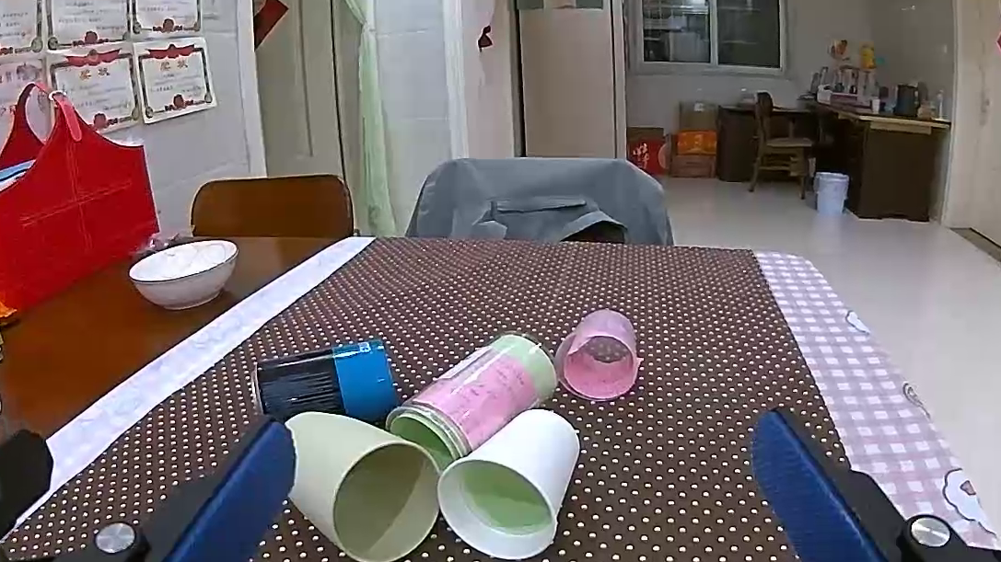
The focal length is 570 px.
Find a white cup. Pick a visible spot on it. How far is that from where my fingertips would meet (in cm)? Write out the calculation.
Where the fingertips would meet: pixel (527, 414), depth ≈ 12.9 cm
White cup: pixel (502, 495), depth ≈ 33.8 cm
Forward = object depth - fingertip depth = 33.8 - 12.9 = 20.9 cm
Right of the fingertips ≈ -1.4 cm
Down from the fingertips ≈ 11.4 cm
Straight-line distance = sqrt(forward^2 + right^2 + down^2) = sqrt(20.9^2 + (-1.4)^2 + 11.4^2) = 23.8 cm
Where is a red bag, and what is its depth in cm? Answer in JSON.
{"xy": [83, 209], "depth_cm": 80.0}
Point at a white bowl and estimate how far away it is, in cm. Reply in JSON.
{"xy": [195, 275], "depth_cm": 66.4}
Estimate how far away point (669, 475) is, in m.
0.376
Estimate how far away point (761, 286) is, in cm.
66.7
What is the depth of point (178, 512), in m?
0.071
